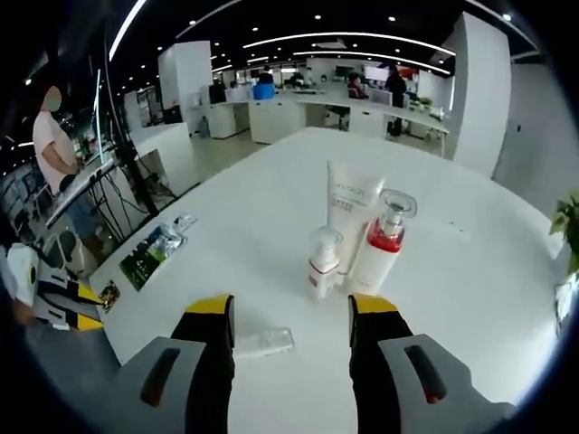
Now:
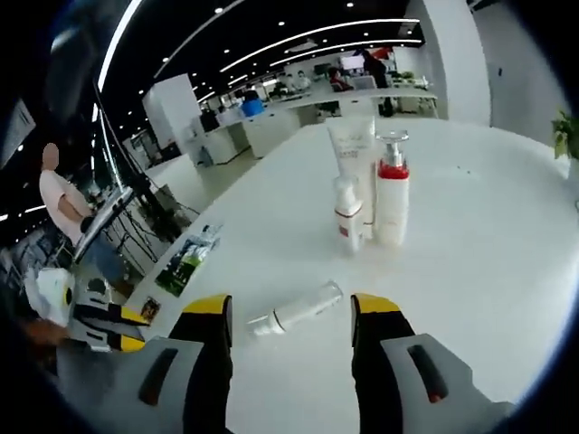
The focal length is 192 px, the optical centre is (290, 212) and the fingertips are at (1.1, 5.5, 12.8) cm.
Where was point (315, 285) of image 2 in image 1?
[271, 323]
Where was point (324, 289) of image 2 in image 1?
[277, 333]
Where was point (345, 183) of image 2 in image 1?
[327, 238]
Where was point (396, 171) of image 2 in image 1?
[388, 242]
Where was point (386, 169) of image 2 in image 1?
[378, 236]
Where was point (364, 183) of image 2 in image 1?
[348, 241]
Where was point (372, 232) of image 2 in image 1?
[343, 281]
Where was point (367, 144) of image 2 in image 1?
[366, 202]
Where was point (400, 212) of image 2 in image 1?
[377, 277]
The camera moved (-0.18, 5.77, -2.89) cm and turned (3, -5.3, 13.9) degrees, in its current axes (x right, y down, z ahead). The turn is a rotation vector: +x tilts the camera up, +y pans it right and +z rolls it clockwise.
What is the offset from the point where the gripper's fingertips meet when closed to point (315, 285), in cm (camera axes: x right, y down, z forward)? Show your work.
Same point in image 1: (271, 323)
Lens distortion: too large to triangulate
Depth ≈ 24.8 cm
Right of the camera ≈ 3.3 cm
Down from the camera ≈ 9.9 cm
Offset = (right, down, depth) − fingertips = (3.3, 9.9, 24.8) − (1.1, 5.5, 12.8) = (2.2, 4.4, 12.0) cm
Is that point where the fingertips would close? no
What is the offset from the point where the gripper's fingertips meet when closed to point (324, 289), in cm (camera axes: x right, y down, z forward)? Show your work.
Same point in image 1: (277, 333)
Lens distortion: too large to triangulate
Depth ≈ 20.9 cm
Right of the camera ≈ 3.9 cm
Down from the camera ≈ 9.0 cm
Offset = (right, down, depth) − fingertips = (3.9, 9.0, 20.9) − (1.1, 5.5, 12.8) = (2.8, 3.5, 8.1) cm
Is that point where the fingertips would close? no
